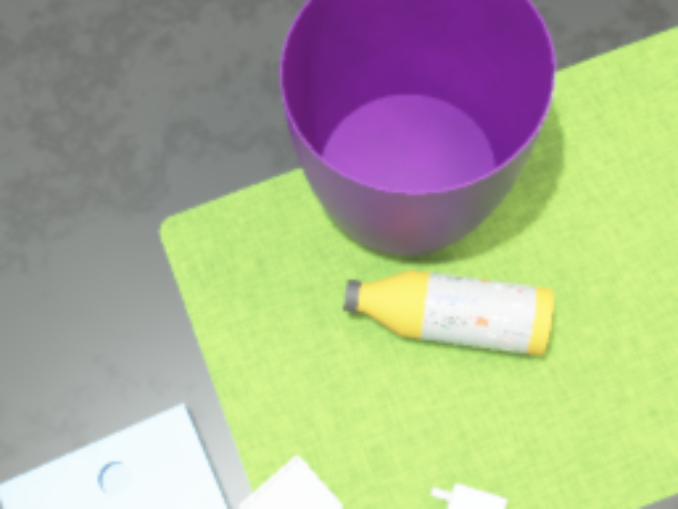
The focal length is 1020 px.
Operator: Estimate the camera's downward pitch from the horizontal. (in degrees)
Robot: About 69 deg.
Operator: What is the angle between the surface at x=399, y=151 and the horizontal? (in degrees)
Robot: About 0 deg.
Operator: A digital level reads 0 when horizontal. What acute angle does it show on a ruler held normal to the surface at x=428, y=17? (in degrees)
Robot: About 5 deg.
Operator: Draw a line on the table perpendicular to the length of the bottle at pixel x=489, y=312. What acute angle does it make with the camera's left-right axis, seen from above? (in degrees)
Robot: About 77 deg.
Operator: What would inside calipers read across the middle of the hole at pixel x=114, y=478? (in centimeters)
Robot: About 3 cm.
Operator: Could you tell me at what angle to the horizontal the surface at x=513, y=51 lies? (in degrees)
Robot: About 86 deg.
